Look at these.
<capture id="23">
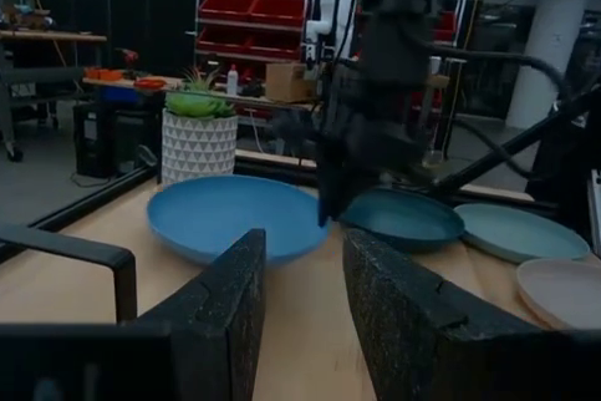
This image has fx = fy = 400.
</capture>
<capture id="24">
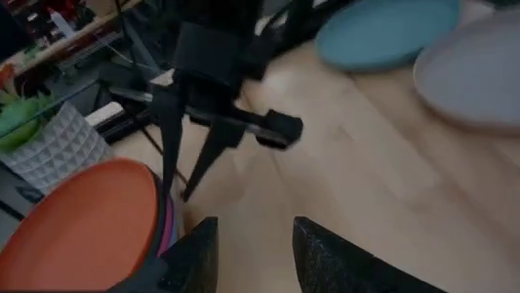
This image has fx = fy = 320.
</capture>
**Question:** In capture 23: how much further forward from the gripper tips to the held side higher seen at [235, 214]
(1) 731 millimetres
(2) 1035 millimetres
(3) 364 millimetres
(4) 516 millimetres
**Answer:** (3)

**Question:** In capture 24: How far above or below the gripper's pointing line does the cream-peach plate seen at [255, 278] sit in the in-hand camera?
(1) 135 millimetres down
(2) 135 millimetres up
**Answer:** (1)

